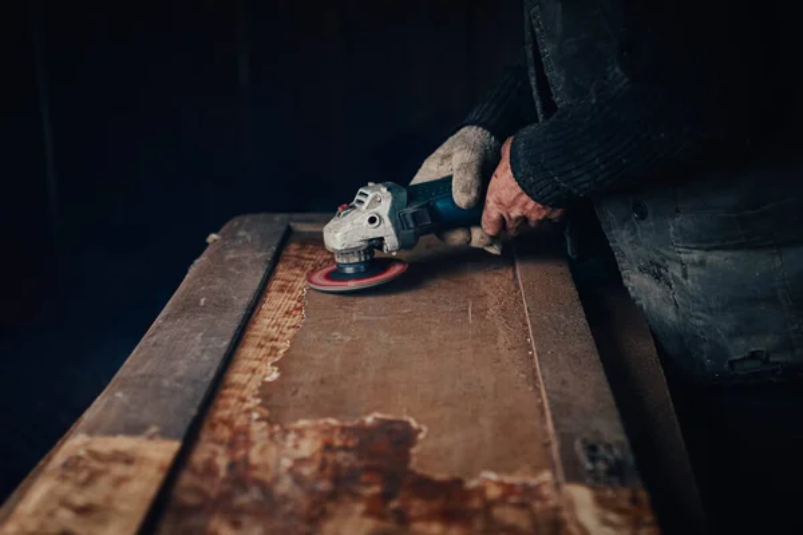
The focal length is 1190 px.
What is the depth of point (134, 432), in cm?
114.6
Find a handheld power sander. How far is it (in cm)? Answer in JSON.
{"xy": [386, 232], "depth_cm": 144.7}
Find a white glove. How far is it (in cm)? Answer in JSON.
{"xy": [466, 179], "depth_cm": 145.7}
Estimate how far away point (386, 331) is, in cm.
135.3
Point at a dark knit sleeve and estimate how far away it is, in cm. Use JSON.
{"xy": [606, 145], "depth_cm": 129.0}
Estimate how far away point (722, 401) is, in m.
1.348
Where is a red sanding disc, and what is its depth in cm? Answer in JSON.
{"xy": [356, 282], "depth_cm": 144.2}
